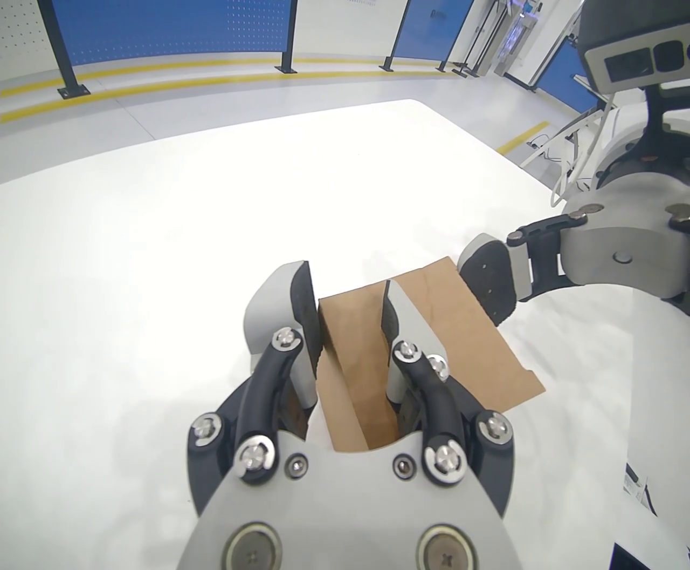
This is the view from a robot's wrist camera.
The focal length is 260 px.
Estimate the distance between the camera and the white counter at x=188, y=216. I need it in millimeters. Close to 246 millimetres.
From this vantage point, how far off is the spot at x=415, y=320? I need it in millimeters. The camera is 100 millimetres from the spot at x=415, y=320.
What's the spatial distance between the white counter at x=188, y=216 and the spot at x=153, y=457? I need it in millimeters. About 201 millimetres, straight-line.
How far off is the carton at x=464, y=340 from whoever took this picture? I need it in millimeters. About 123 millimetres.
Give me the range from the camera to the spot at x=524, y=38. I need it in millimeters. Approximately 4351 millimetres.
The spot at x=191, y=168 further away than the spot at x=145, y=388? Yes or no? yes
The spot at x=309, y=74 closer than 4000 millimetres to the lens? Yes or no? yes
